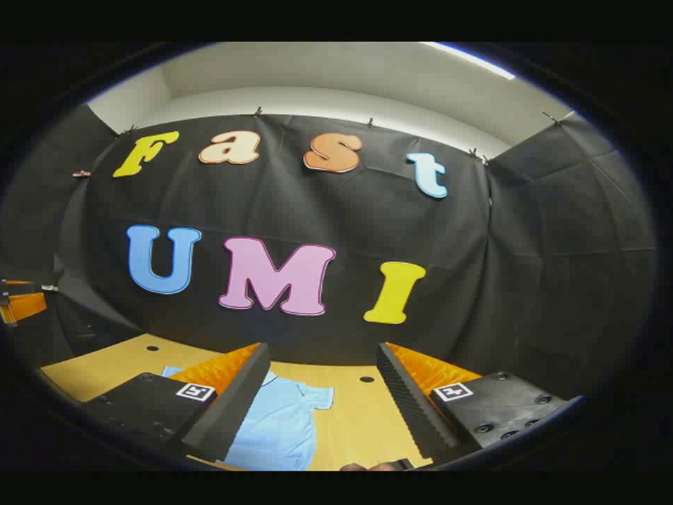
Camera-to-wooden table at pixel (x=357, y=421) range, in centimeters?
About 49.4 cm.
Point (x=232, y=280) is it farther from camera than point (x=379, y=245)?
Nope.
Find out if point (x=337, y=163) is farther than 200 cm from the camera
Nope.
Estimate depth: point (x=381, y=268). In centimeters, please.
The camera is 79.8 cm from point (x=381, y=268).
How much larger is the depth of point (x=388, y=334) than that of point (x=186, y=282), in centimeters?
Roughly 16.1 cm farther from the camera.
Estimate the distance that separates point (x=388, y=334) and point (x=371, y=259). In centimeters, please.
Approximately 35.1 cm.
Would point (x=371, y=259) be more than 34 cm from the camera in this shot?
Yep.
